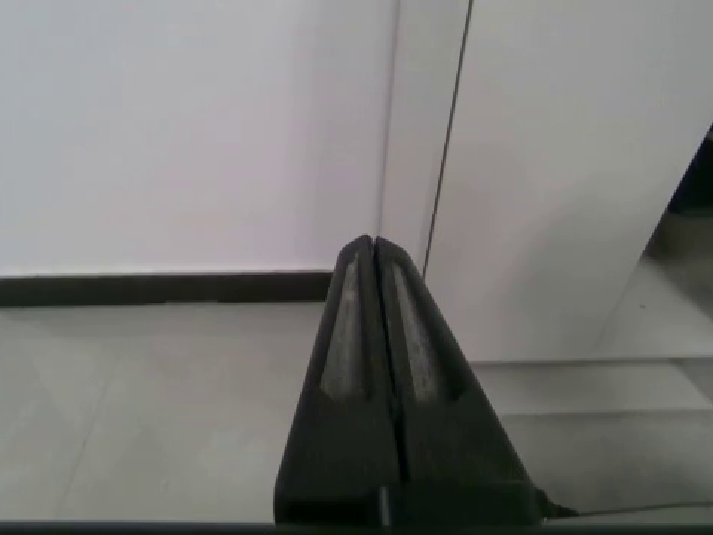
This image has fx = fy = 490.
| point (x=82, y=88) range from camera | 46.6 cm |
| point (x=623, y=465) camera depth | 53.6 cm |
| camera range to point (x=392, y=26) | 44.7 cm |
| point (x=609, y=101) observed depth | 32.9 cm |
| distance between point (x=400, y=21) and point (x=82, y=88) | 31.4 cm |
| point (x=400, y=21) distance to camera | 43.9 cm |
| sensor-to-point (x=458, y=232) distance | 40.1 cm |
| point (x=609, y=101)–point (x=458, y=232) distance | 13.8 cm |
